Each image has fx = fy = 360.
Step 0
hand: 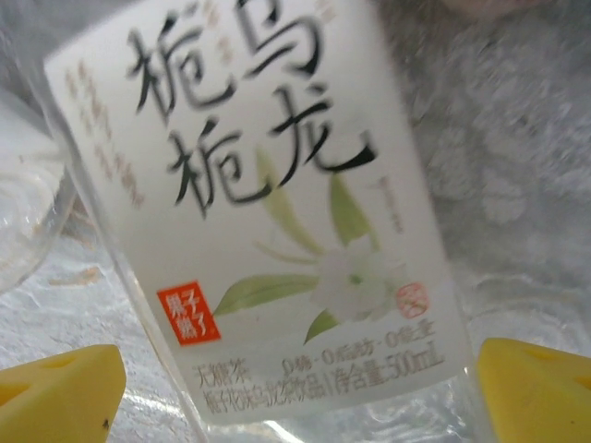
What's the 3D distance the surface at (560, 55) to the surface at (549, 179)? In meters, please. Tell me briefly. Best guess: 0.032m.
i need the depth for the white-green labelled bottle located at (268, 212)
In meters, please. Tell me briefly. That's 0.063m.
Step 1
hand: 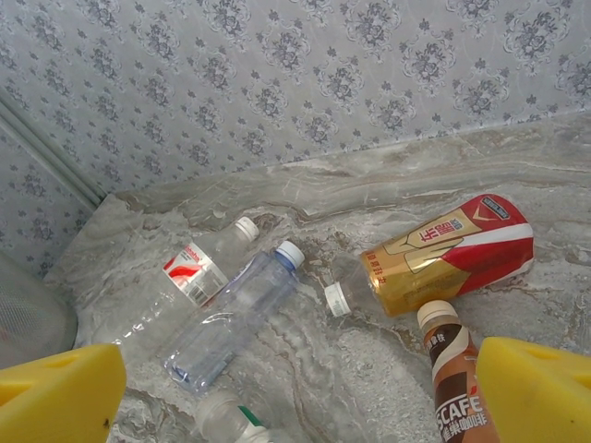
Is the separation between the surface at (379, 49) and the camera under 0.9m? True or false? true
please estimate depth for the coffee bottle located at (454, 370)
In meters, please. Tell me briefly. About 0.251m from the camera.
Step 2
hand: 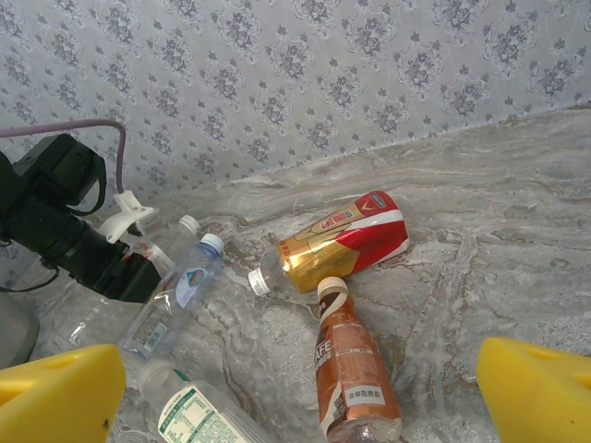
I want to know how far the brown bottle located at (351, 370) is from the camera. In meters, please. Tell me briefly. The brown bottle located at (351, 370) sits about 0.275m away.
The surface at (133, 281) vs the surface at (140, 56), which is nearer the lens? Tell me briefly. the surface at (133, 281)
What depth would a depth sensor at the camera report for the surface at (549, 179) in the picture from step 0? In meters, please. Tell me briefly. Estimated at 0.100m.
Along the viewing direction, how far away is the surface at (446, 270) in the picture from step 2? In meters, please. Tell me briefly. Its depth is about 0.379m.
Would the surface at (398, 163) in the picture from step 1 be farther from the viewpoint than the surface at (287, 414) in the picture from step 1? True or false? true
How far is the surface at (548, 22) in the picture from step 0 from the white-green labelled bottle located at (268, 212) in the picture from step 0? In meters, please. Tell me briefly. About 0.090m, straight-line.
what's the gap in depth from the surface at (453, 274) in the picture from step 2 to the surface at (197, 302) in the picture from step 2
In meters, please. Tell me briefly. 0.095m behind.
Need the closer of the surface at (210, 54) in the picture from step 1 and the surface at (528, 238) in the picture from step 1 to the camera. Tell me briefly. The surface at (528, 238) in the picture from step 1.
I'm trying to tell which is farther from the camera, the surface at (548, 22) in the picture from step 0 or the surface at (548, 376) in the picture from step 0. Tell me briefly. Probably the surface at (548, 22) in the picture from step 0.
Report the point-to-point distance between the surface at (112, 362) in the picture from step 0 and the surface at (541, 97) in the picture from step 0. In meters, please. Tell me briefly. Roughly 0.132m in a straight line.
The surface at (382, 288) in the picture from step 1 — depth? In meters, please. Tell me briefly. About 0.309m.
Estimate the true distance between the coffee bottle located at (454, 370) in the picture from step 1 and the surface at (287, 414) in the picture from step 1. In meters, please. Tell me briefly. Just about 0.155m.
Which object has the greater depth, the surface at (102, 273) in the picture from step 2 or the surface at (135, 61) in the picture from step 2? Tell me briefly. The surface at (135, 61) in the picture from step 2 is further.
